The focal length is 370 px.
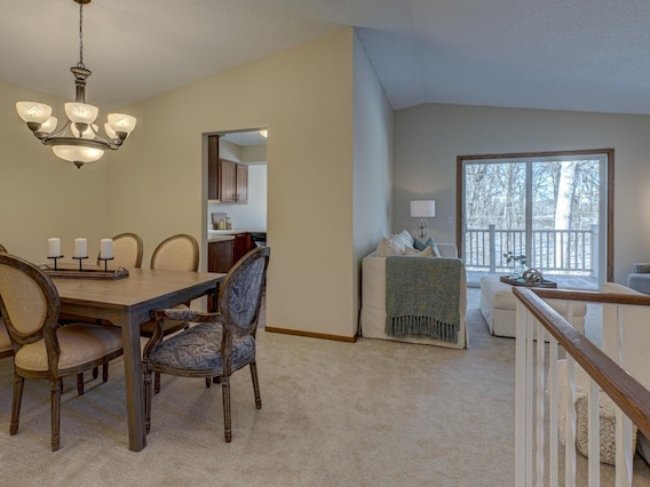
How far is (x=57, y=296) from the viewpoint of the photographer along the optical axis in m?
1.78

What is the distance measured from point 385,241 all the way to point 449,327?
3.32ft

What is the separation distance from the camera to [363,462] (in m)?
1.71

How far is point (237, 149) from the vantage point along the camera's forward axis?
6.46 meters

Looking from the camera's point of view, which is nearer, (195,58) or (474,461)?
(474,461)

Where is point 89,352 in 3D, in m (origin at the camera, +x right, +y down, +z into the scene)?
(-1.21, 0.56, 1.95)

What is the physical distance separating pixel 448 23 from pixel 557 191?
3648mm

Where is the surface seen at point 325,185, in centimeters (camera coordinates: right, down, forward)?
(1, -53, 341)

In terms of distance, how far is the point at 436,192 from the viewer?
5.88 metres

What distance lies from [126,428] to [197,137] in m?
2.90

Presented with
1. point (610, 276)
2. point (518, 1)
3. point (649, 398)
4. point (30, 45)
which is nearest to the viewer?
point (649, 398)

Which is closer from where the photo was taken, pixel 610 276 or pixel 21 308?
pixel 21 308

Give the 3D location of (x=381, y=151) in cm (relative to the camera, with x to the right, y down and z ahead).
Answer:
(75, -122, 490)

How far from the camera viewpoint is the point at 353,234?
11.0ft

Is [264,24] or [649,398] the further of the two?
[264,24]

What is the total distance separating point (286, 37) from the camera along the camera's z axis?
3.32 m

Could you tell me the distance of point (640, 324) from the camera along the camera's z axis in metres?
1.67

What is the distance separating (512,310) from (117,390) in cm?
321

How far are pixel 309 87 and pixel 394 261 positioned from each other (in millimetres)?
1785

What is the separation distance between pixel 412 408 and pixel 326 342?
1273 mm

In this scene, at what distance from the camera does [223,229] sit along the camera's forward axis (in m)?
6.30

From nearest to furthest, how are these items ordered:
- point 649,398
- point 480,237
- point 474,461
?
point 649,398 → point 474,461 → point 480,237

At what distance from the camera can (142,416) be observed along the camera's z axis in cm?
182
